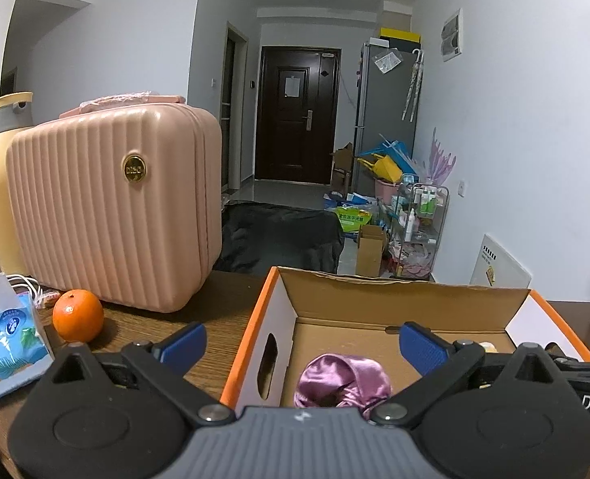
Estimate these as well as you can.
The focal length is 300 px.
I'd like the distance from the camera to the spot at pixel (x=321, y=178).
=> 4.562 metres
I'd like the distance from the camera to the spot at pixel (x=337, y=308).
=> 0.327 metres
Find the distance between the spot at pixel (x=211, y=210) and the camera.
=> 0.361 metres
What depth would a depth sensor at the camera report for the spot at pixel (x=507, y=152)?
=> 1.024 metres
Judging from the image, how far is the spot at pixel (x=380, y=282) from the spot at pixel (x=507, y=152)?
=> 1.164 metres
